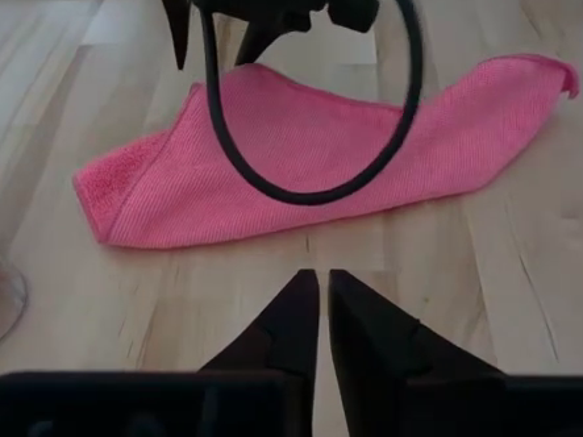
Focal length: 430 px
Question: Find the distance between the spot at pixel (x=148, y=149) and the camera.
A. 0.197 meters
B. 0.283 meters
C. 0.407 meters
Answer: B.

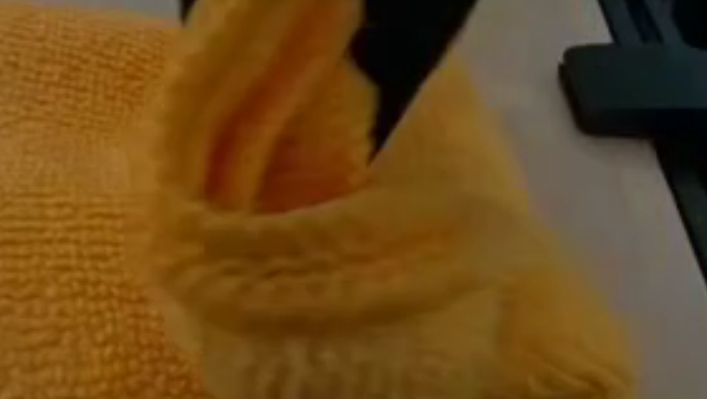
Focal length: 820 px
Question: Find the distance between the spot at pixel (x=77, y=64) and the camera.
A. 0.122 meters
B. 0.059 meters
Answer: A.

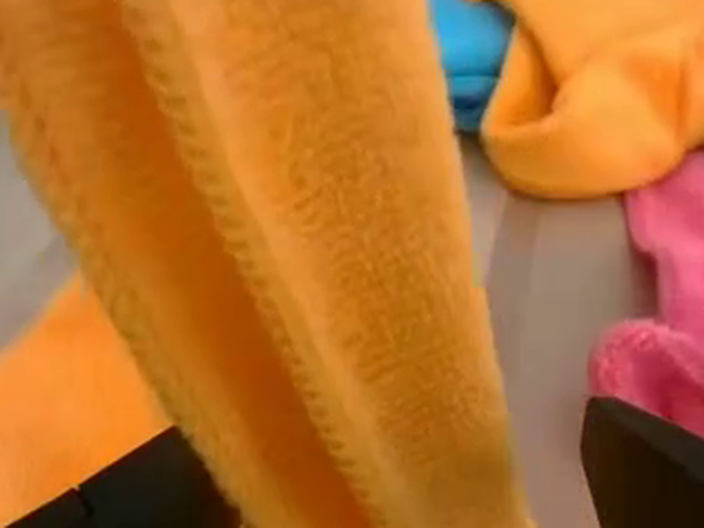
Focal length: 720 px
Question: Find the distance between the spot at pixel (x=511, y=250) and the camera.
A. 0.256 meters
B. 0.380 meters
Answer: A.

